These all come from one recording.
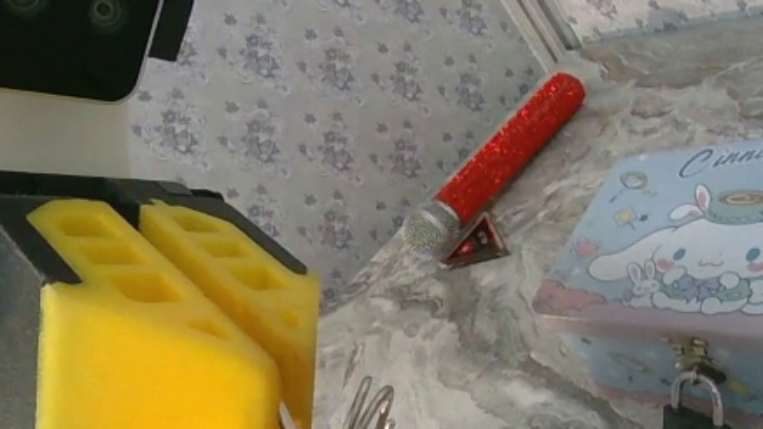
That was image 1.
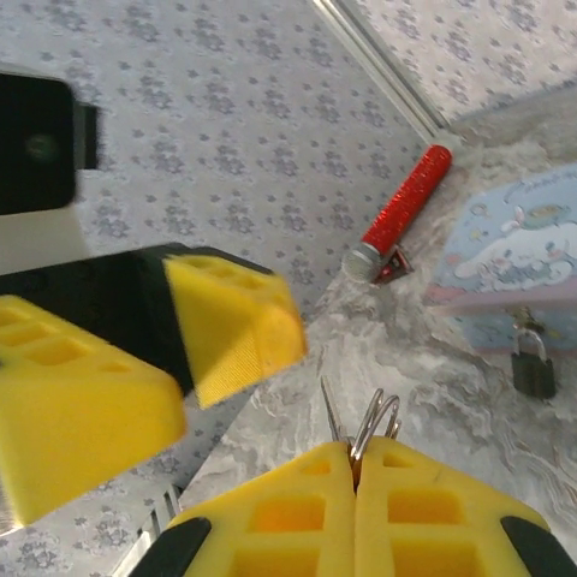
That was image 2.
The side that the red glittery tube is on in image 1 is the right.
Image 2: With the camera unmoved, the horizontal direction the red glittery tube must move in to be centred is left.
